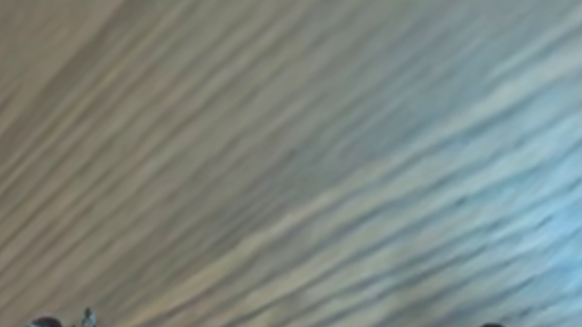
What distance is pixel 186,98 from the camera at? Roughly 0.245 meters.
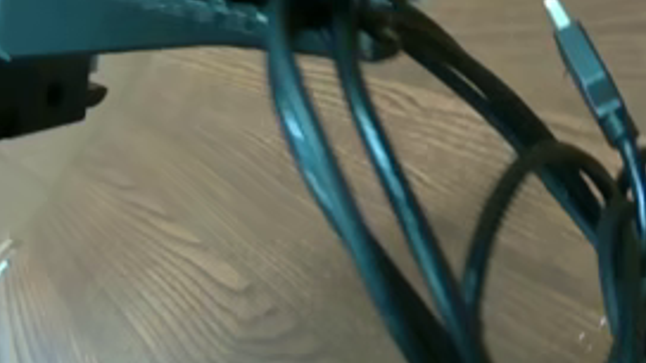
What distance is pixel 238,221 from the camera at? Roughly 0.556 meters.
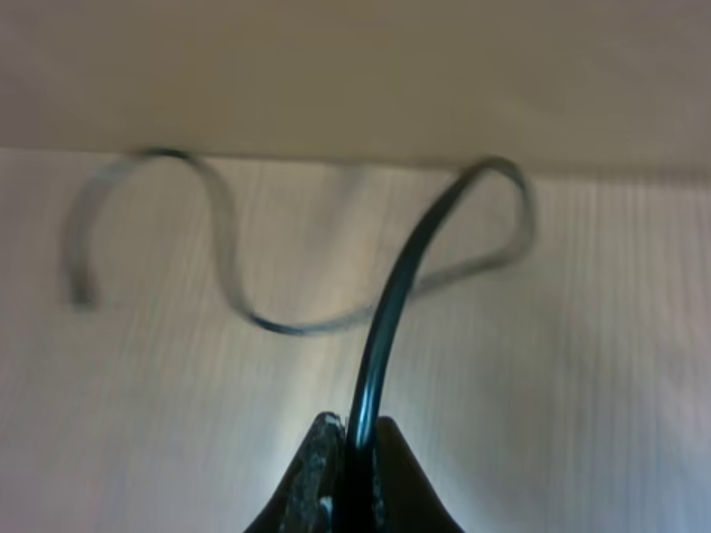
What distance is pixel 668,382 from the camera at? Roughly 0.267 meters.
